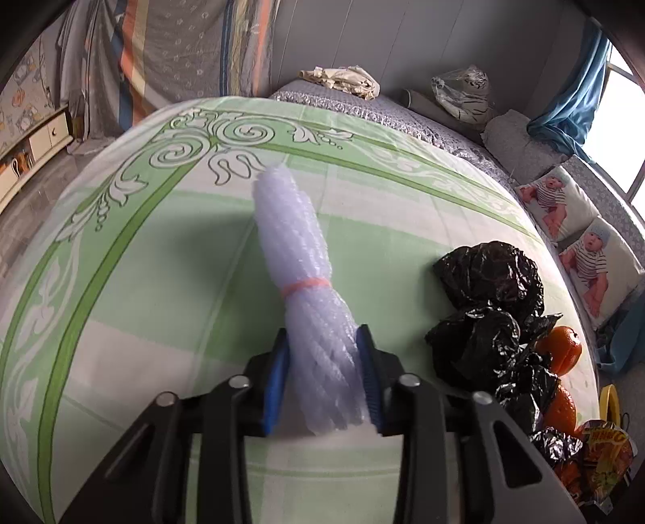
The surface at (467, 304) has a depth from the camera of fifteen centimetres.
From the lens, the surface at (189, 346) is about eleven centimetres away.
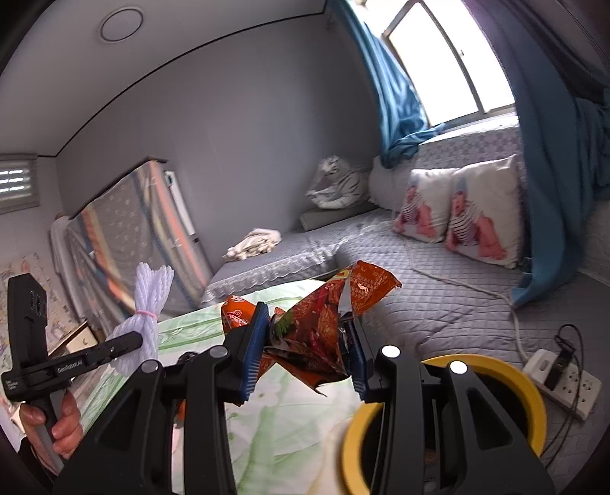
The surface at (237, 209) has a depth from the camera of two hundred thirty-three centimetres.
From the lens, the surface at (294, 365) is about ten centimetres away.
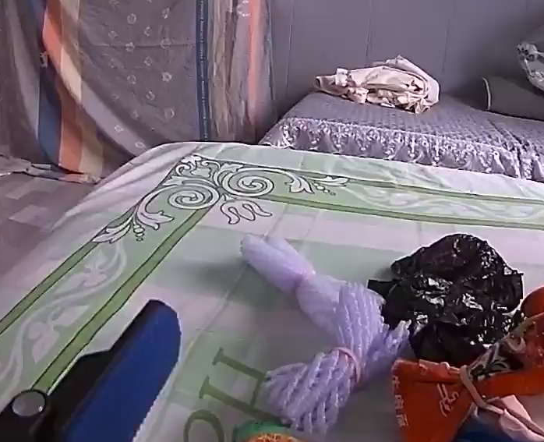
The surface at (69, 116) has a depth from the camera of two hundred nineteen centimetres.
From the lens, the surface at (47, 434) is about seven centimetres away.
